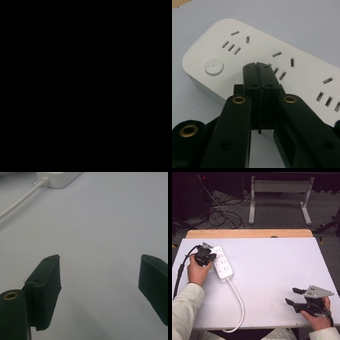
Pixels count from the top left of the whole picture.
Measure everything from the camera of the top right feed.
- What distance is the round button seen at (213, 66) from the camera at?
Options: 20.0 cm | 11.7 cm
- 11.7 cm
- Now find how far the round button seen at (213, 66) is from point (187, 88).
Options: 2.6 cm | 4.9 cm
- 4.9 cm
- From the camera, how far is point (321, 8)?
Options: 18.7 cm | 31.4 cm | 88.5 cm | 52.8 cm
- 18.7 cm
- distance from point (332, 21) to point (210, 102)?
Options: 16.1 cm | 31.7 cm
- 16.1 cm
- Which one's nearer, point (210, 102) or point (174, 42)?
Options: point (174, 42) | point (210, 102)
- point (210, 102)
- Which one is more in the foreground, point (187, 88) or point (322, 38)?
Options: point (187, 88) | point (322, 38)
- point (187, 88)
- From the camera's point of view, which is nearer: point (332, 21) or point (278, 157)?
Options: point (278, 157) | point (332, 21)
- point (278, 157)
- Could you work out the distance between point (278, 157) and point (174, 42)?
Options: 8.8 cm | 16.2 cm | 29.7 cm | 54.4 cm
- 16.2 cm
